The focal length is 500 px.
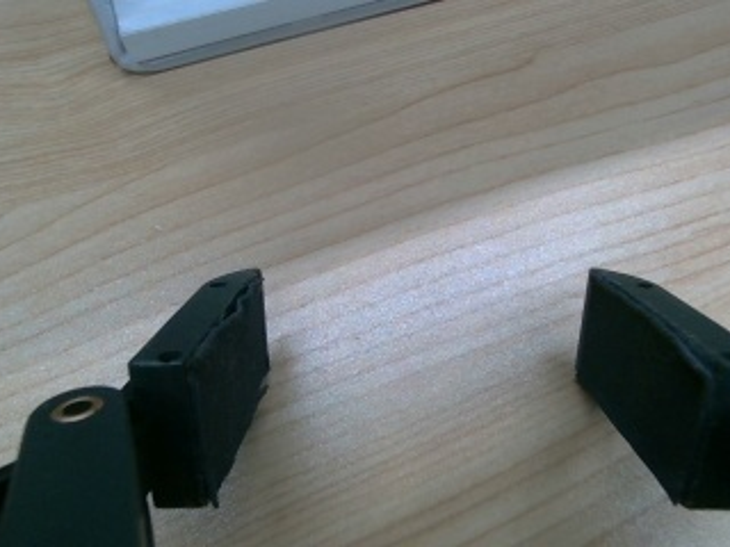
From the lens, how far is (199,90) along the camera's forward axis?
5.97 inches

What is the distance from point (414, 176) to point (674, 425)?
86mm

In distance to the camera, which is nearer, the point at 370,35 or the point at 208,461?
the point at 208,461

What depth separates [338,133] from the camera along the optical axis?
0.14 m

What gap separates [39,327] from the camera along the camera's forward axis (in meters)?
0.11

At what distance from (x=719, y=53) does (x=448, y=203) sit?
0.11m

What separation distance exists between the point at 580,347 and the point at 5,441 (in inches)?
4.69

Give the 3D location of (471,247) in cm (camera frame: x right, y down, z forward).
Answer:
(2.6, -0.6, 12.2)

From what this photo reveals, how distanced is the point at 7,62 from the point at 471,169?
15.1 cm

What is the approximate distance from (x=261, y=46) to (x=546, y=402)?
13.7cm

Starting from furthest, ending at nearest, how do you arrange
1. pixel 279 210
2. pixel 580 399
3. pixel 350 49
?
1. pixel 350 49
2. pixel 279 210
3. pixel 580 399

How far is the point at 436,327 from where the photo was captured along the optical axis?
0.11 m

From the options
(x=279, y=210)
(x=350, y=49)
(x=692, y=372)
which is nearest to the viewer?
(x=692, y=372)

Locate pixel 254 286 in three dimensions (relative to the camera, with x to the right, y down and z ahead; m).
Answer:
(-0.019, 0.002, 0.085)

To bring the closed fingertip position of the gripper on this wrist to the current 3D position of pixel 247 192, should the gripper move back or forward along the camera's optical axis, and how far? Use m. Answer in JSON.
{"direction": "forward", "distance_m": 0.018}

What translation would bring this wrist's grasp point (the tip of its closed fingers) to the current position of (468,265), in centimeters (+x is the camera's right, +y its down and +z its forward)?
(1.3, -0.9, 0.6)

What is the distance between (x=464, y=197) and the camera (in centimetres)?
12.9

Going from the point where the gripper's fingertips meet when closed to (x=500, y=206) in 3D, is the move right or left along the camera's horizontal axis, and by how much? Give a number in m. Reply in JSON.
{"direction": "right", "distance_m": 0.023}

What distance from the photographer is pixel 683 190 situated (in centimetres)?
12.9

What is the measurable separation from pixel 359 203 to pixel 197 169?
4.6 cm

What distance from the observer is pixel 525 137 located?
0.14 meters

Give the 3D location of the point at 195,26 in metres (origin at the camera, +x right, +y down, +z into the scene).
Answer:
(-0.050, -0.073, 0.147)

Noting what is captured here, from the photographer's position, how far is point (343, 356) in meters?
0.11

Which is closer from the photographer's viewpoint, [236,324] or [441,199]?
[236,324]

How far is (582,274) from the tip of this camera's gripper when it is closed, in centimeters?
4.1

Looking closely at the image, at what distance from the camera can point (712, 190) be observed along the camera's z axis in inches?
5.07

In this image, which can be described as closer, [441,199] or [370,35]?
[441,199]
